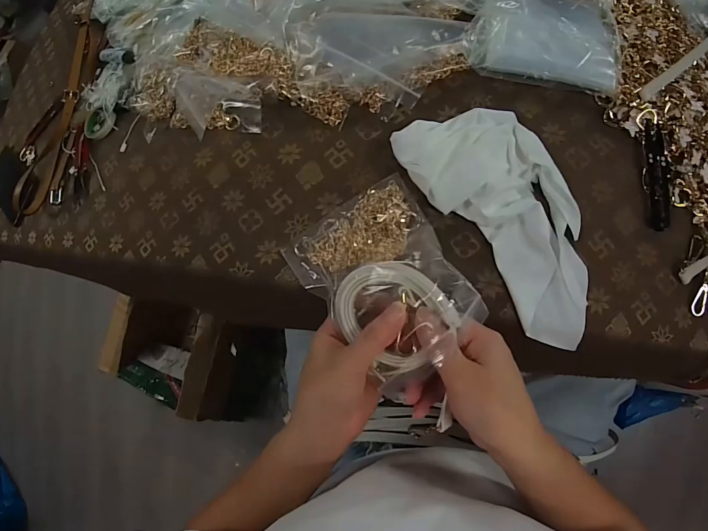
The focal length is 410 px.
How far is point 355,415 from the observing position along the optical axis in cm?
27.6

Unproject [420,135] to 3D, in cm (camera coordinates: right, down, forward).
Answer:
(5.3, -10.5, 31.2)

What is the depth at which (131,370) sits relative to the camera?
3.259 ft

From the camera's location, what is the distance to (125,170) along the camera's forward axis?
0.409 m

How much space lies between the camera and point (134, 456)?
1.157 m

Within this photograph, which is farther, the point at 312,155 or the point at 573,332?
the point at 312,155

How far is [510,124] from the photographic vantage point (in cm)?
31.5

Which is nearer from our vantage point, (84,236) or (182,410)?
(84,236)

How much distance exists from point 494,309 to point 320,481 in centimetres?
19.0

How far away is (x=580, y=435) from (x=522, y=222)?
0.317 meters

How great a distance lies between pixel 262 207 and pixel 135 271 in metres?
0.167

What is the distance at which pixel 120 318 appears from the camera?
101.3 cm

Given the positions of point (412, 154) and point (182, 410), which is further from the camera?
point (182, 410)

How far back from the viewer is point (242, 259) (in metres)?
0.358

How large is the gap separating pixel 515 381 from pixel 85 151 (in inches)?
21.15

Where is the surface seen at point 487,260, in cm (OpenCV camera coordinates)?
(10.7, -0.5, 31.5)

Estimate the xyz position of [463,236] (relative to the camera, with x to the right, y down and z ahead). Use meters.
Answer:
(0.089, -0.024, 0.322)

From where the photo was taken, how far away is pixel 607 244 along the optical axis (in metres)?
0.295

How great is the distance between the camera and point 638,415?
85.2 cm

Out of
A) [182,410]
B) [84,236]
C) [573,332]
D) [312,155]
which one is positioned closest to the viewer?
[573,332]

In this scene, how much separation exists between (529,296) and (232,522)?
1.030ft

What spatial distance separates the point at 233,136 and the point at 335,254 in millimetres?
167

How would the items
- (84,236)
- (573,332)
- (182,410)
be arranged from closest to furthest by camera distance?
(573,332) < (84,236) < (182,410)
